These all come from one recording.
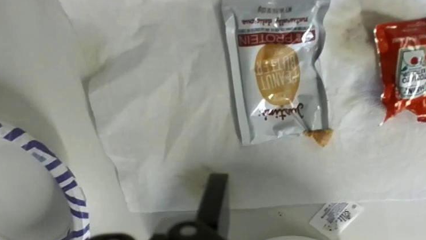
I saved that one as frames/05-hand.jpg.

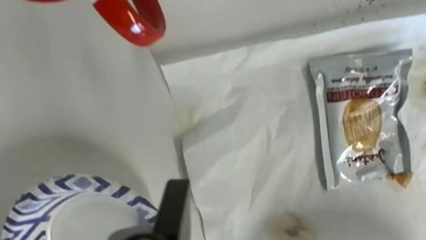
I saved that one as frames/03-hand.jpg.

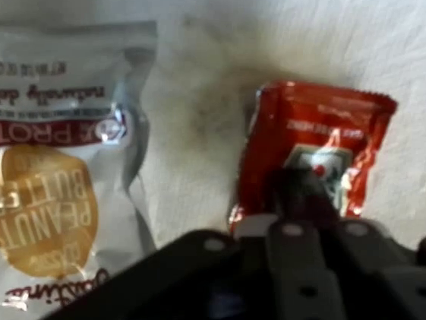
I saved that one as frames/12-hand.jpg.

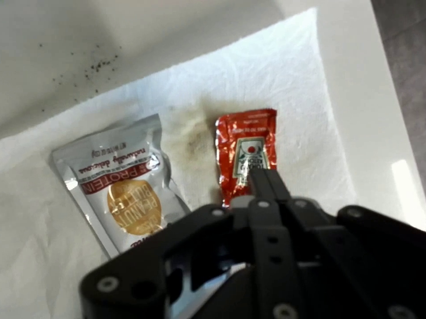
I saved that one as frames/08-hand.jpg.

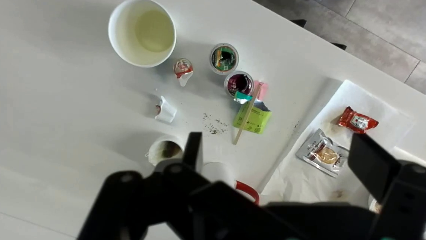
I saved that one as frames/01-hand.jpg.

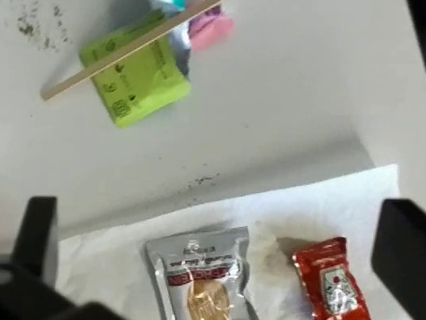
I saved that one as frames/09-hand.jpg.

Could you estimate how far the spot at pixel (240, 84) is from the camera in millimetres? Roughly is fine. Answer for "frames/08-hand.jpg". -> 197 mm
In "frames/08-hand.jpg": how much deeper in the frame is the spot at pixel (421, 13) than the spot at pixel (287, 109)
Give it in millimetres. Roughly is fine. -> 848 mm
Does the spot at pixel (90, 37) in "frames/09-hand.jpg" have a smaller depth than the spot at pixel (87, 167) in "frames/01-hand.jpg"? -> yes
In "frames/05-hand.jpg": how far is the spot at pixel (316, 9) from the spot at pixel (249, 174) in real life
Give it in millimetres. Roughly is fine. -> 130 mm
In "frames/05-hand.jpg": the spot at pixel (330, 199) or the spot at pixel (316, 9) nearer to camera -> the spot at pixel (316, 9)
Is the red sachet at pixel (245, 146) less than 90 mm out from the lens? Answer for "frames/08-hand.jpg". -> no
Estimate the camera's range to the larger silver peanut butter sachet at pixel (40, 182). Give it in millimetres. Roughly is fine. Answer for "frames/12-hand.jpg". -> 157 mm
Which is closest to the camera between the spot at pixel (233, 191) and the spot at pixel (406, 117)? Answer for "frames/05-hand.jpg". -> the spot at pixel (406, 117)
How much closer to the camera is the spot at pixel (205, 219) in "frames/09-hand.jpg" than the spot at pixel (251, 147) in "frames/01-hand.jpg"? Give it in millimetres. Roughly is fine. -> 123 mm
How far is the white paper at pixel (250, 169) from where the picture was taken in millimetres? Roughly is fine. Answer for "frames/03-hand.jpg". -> 377 mm
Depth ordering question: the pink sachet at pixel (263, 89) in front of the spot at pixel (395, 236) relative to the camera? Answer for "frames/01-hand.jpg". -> no
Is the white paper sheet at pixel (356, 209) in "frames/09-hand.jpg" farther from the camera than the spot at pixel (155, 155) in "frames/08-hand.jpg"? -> yes
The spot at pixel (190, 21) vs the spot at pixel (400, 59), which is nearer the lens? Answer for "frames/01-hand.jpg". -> the spot at pixel (190, 21)
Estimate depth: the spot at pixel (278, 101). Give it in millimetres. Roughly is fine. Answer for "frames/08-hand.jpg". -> 206 mm
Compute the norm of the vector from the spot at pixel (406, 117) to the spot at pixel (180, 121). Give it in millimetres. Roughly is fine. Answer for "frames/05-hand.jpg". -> 161 mm
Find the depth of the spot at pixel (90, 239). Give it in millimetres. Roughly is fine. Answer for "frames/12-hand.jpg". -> 168 mm
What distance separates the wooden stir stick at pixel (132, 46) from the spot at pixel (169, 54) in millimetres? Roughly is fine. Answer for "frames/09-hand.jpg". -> 25 mm
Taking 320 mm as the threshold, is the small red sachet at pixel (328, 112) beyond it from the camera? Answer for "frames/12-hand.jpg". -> no
